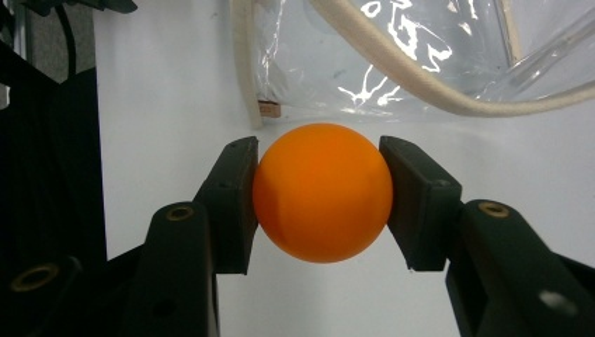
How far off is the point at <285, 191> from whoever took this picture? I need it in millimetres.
86 mm
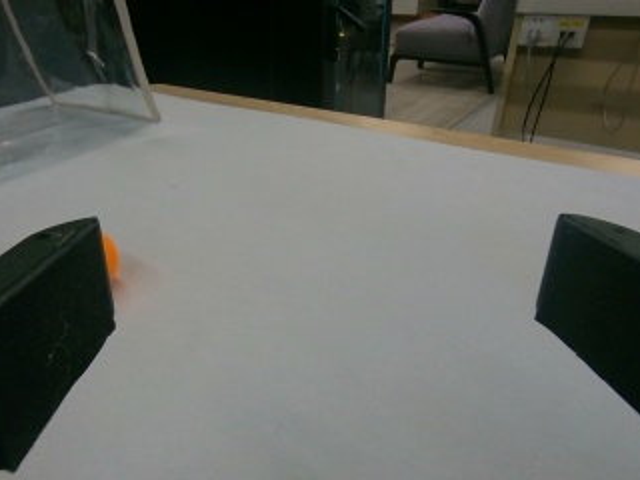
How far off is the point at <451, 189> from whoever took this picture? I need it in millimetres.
349 mm
